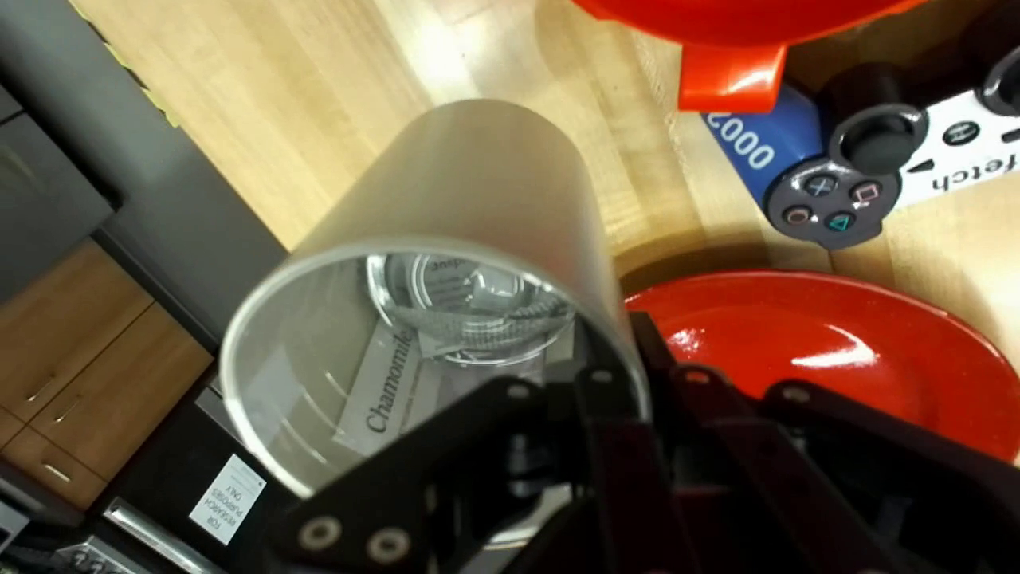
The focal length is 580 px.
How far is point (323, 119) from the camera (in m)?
0.333
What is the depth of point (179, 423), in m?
2.347
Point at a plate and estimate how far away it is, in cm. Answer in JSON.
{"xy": [777, 325], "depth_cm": 32.9}
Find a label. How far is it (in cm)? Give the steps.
Pixel: (225, 505)
Edges: (209, 485), (248, 512)
Span in pixels = sqrt((248 - 209)^2 + (512 - 485)^2) = 47 px
True span: about 20.3 cm
Depth = focal length * true span / span in pixels = 580 * 20.3 / 47 = 250.5 cm
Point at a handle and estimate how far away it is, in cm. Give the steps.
Pixel: (731, 76)
Edges: (732, 48), (732, 112)
Span in pixels = 112 - 48 = 64 px
True span: about 2.1 cm
Depth = focal length * true span / span in pixels = 580 * 2.1 / 64 = 19.0 cm
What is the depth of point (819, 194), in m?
0.225
